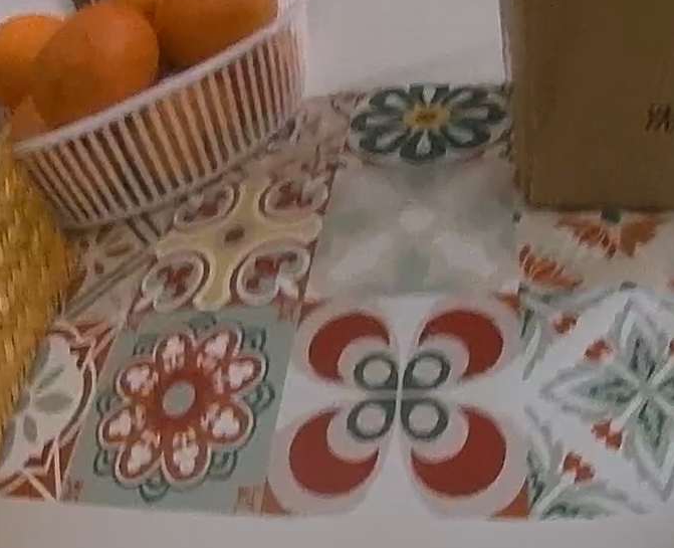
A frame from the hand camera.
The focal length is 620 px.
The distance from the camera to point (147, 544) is 0.204 meters.
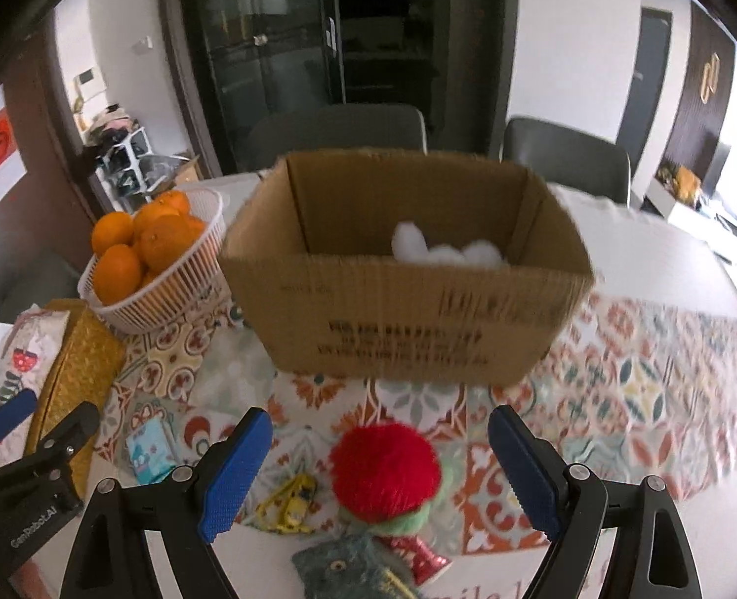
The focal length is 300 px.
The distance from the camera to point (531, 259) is 0.243 meters.
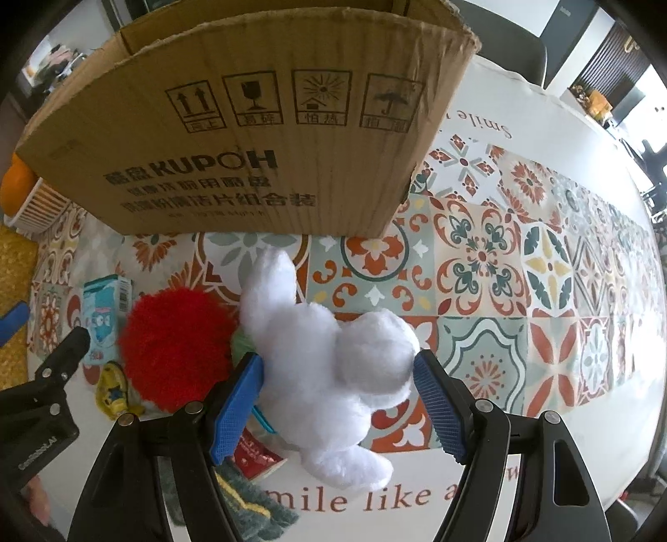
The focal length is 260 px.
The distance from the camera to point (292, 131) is 0.078 meters.
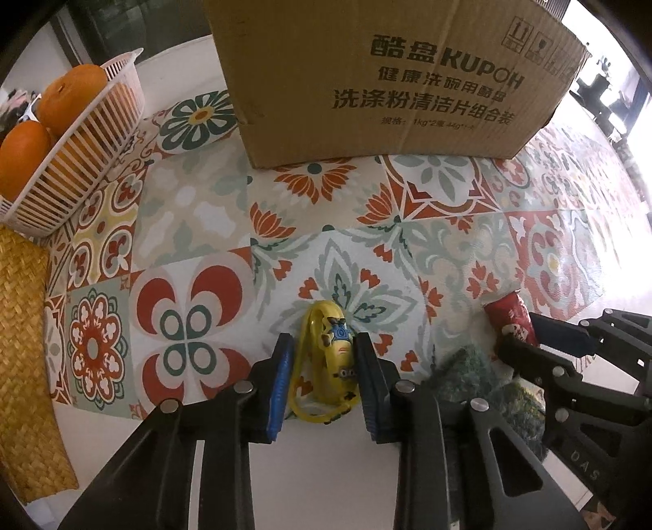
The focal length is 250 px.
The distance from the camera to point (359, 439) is 0.114 meters.
